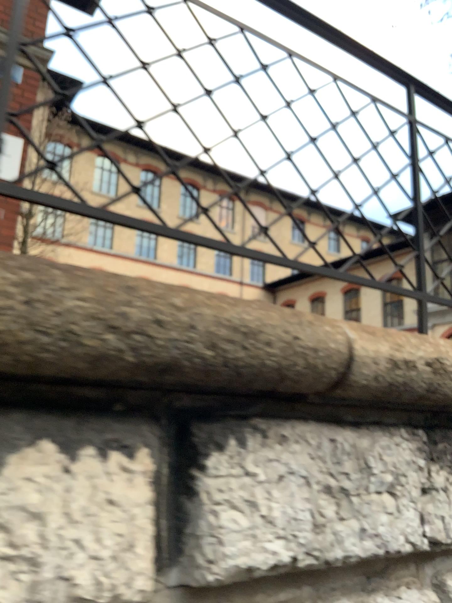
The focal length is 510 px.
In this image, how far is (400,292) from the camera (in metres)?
1.63

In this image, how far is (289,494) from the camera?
1.12 m

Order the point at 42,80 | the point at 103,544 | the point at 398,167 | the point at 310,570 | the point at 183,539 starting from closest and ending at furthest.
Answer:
the point at 103,544
the point at 183,539
the point at 42,80
the point at 310,570
the point at 398,167

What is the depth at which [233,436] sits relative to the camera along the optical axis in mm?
1093

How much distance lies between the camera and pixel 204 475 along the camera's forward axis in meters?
1.04

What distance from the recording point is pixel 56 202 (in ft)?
3.68

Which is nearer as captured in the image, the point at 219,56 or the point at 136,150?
the point at 136,150

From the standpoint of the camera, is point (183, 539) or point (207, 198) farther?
point (207, 198)

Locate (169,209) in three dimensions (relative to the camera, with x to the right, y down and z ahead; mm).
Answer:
(-133, -204, 1219)

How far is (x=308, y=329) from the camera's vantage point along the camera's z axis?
1.12 metres

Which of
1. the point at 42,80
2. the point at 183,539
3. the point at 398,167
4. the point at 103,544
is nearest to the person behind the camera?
the point at 103,544

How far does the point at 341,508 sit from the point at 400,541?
0.69 feet

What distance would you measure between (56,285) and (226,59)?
0.91 m

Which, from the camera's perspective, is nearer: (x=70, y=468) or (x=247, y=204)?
(x=70, y=468)

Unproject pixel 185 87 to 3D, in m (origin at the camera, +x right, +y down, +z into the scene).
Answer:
(-0.10, -0.54, 1.32)

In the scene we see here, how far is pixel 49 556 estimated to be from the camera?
83 cm

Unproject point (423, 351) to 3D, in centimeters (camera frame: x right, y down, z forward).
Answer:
(50, 14, 129)

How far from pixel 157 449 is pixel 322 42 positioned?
141 cm

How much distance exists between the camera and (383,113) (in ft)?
5.82

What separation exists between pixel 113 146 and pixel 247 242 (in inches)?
16.0

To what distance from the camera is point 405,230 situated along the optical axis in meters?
1.73

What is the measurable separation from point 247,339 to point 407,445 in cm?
66

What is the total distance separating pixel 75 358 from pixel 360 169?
1.19 meters
